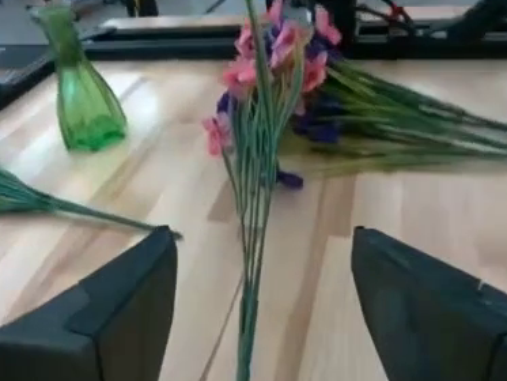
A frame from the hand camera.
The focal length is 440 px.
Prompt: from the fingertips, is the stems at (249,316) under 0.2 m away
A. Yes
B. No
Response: A. Yes

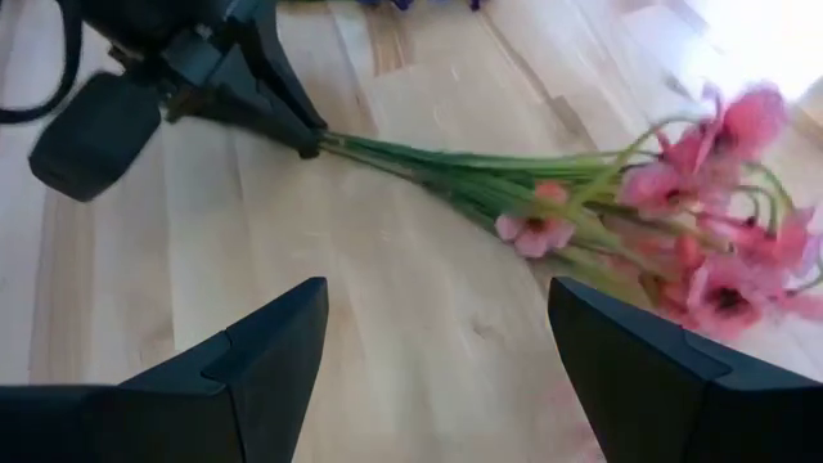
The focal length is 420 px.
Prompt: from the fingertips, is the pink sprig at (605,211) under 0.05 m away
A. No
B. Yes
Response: A. No

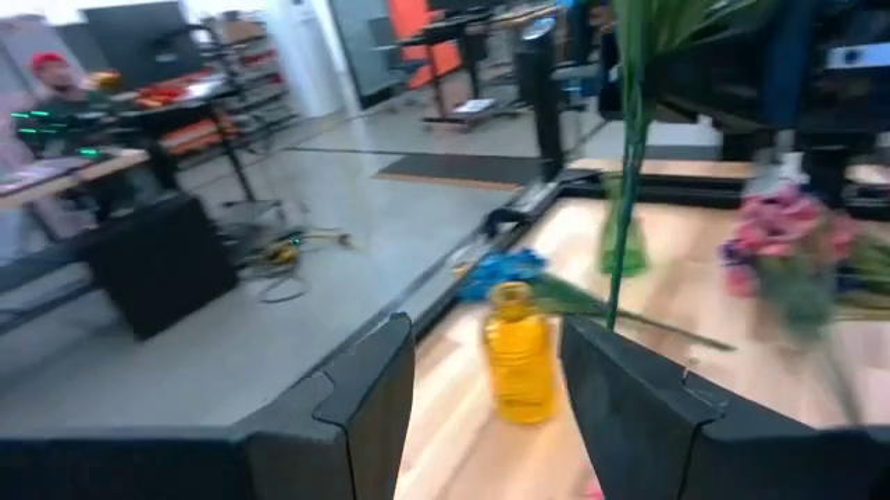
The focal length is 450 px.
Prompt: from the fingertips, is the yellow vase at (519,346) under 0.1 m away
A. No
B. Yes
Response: A. No

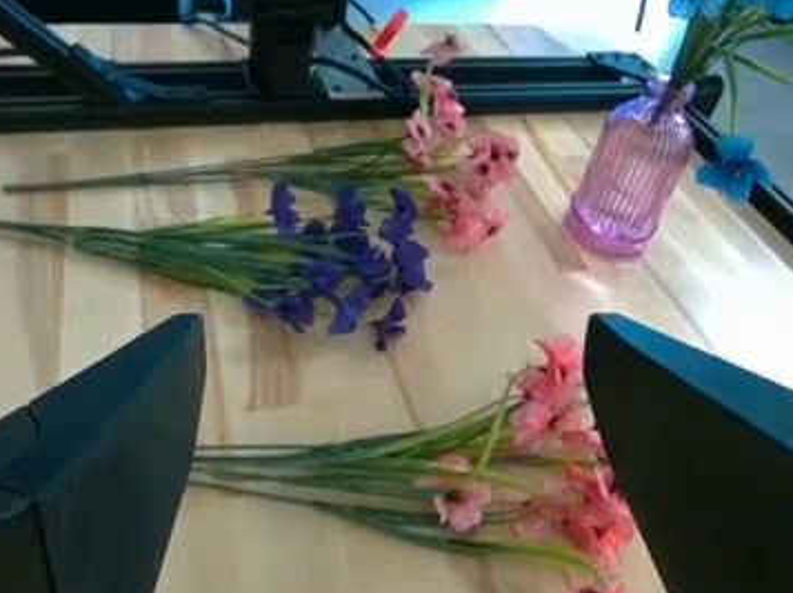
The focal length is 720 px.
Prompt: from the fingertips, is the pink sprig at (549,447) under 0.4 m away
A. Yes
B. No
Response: A. Yes

